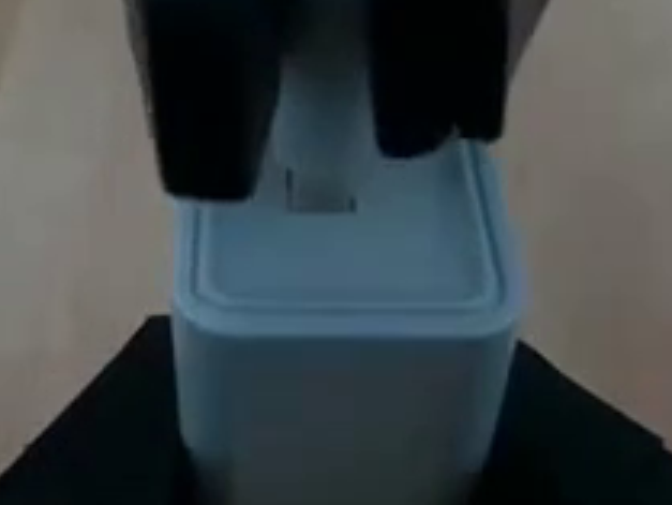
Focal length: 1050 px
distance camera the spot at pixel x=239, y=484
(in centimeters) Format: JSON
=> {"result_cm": 7.9}
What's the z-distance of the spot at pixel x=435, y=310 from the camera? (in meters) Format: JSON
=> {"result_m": 0.073}
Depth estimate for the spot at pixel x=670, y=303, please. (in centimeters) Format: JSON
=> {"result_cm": 27.7}
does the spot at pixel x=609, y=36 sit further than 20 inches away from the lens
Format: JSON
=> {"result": false}
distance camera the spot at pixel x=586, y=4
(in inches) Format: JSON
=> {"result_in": 15.0}
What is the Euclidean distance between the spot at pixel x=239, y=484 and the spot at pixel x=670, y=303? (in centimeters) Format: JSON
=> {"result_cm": 21.8}
